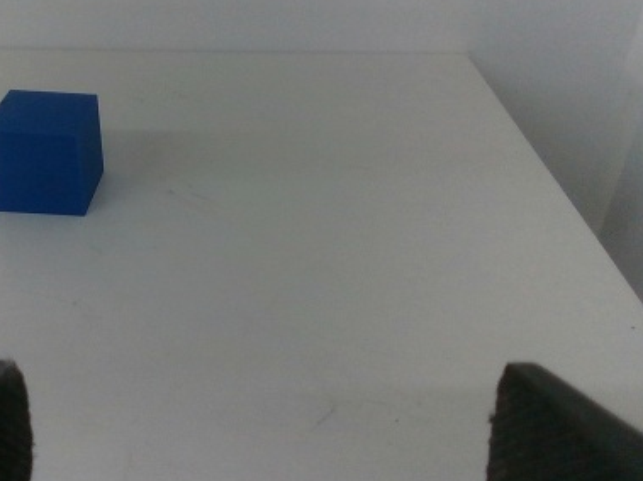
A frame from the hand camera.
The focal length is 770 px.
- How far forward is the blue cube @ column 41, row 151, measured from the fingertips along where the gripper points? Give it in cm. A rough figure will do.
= 29
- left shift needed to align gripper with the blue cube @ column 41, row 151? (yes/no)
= Yes.
